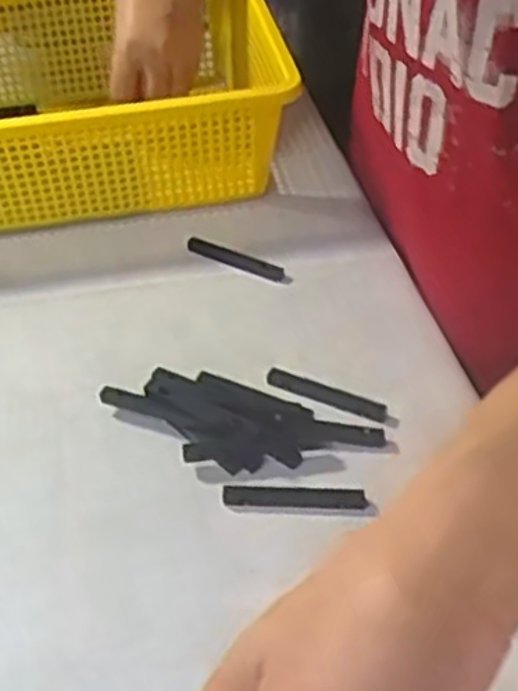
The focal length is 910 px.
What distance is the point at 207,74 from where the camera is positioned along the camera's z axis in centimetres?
82.8

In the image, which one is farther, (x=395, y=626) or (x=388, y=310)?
(x=388, y=310)

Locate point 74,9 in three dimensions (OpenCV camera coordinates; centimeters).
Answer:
(-15.8, -28.8, 78.3)

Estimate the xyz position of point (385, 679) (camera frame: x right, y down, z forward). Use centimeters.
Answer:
(3.1, 8.1, 22.0)

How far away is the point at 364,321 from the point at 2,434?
23.7 cm

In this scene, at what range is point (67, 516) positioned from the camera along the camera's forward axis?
1.602 feet

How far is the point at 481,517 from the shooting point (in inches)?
9.34

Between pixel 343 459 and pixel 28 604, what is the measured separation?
0.604ft

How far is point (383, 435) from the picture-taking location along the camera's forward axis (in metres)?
0.520

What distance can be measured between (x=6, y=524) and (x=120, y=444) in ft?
0.257

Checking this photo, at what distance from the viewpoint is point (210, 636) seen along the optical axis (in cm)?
44.4

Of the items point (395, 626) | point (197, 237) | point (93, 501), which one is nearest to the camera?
point (395, 626)

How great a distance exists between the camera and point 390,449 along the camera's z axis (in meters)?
0.517

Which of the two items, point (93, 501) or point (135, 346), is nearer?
point (93, 501)

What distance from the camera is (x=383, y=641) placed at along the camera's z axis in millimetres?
220

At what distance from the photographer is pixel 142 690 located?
420 mm

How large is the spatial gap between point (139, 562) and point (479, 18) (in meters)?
0.319

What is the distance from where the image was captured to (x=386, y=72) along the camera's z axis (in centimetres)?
52.6

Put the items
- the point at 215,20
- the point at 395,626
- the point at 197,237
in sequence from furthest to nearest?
1. the point at 215,20
2. the point at 197,237
3. the point at 395,626

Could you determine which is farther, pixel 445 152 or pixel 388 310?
pixel 388 310

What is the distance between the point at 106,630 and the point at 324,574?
0.772 feet

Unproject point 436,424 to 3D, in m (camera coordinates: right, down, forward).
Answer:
(0.103, 0.046, 0.524)

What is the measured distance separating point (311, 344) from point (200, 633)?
0.207 m
